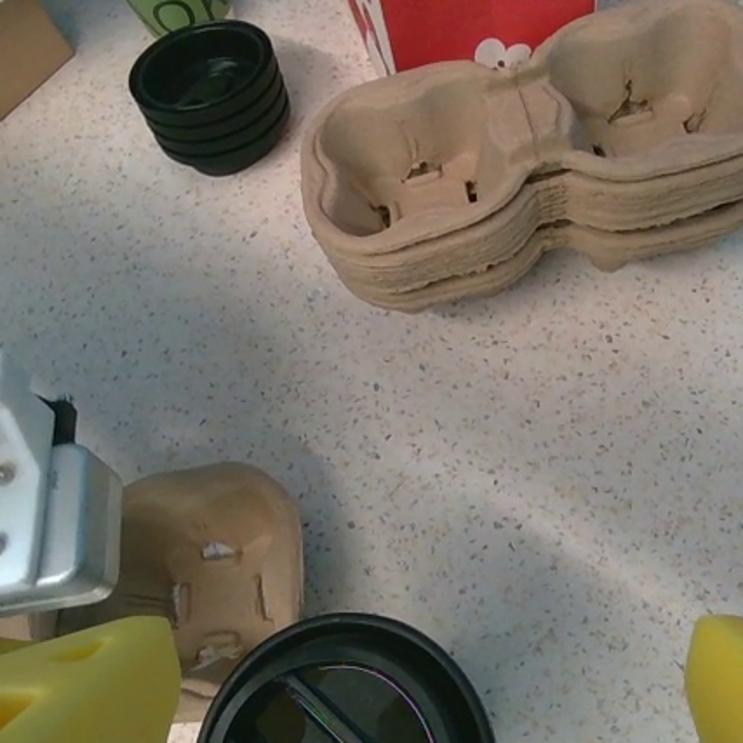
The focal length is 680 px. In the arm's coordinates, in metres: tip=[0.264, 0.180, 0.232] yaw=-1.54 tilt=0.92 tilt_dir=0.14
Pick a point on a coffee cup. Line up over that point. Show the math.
Coffee cup: pixel (345, 721)
Spot straight below the gripper: (484, 692)
Gap right in the picture ≈ -0.038 m
Gap up in the picture ≈ -0.007 m
Picture right, in the arm's axes = (cos(yaw), sin(yaw)) = (cos(-1.54), sin(-1.54)) = (0.031, -1.000)
Picture up, in the arm's axes = (-sin(yaw), cos(yaw)) = (1.000, 0.031)
Move = gap right × picture right + gap up × picture up = -0.038 × (0.031, -1.000) + (-0.007) × (1.000, 0.031) = (-0.008, 0.038) m
Target = tip + move = (0.264, 0.180) + (-0.008, 0.038) = (0.256, 0.218) m
Distance to move = √((-0.008)² + 0.038²) = 0.039 m
Already lined up (within 0.02 m)? 0.039 ≥ 0.02, so no
